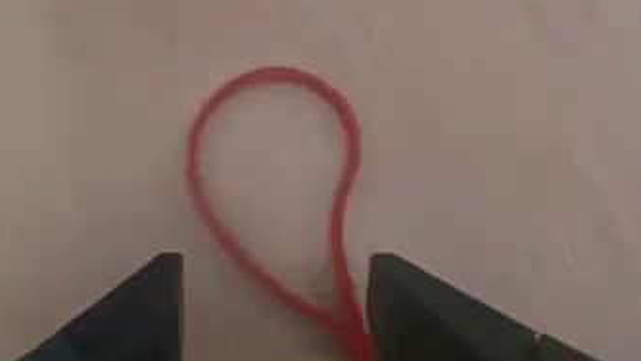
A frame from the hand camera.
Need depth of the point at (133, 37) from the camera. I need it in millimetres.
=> 119 millimetres
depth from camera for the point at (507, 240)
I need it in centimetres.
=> 13.1 centimetres
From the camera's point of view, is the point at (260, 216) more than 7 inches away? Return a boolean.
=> False
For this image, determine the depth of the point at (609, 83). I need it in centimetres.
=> 14.0 centimetres
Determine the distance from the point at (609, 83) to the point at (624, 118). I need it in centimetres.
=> 0.8 centimetres
